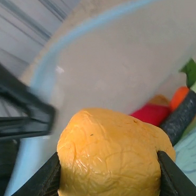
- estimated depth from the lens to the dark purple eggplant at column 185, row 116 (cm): 23.6
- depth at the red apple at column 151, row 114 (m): 0.260
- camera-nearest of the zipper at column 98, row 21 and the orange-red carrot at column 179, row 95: orange-red carrot
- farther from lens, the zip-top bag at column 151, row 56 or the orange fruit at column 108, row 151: zip-top bag
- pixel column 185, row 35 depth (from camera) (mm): 371
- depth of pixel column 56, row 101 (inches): 19.1
